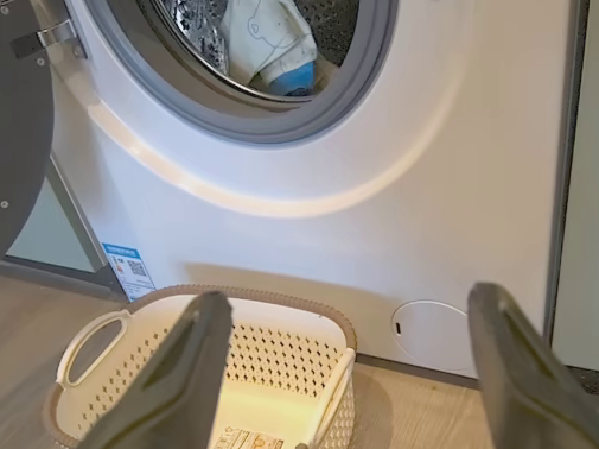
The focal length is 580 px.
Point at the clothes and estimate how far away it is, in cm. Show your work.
Position in the image: (271, 36)
Edge pixels: (223, 30), (315, 41)
Span in the image = √((315 − 223)² + (41 − 30)²) = 93 px
Physical span ≈ 11.2 cm
Distance = focal length × physical span ÷ span in the image = 580 × 11.2 ÷ 93 = 69.8 cm
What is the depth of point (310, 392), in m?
0.708
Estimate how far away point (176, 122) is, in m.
0.645
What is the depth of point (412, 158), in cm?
53.1
